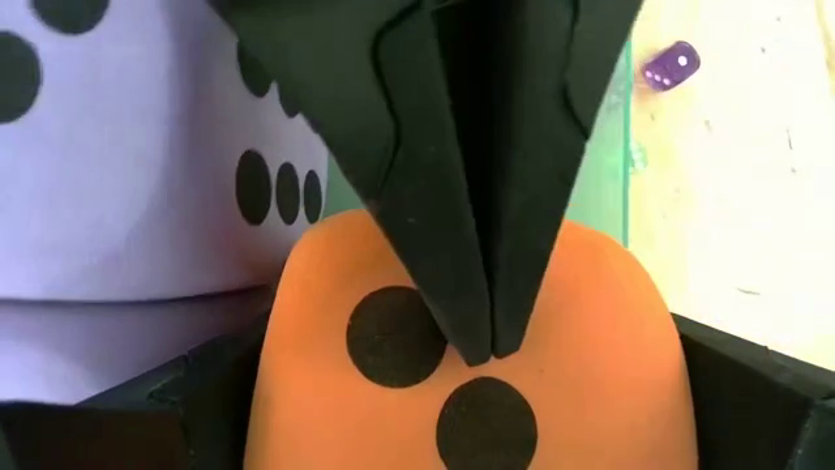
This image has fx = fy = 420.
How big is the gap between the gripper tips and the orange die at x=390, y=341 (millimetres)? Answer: Approx. 37 mm
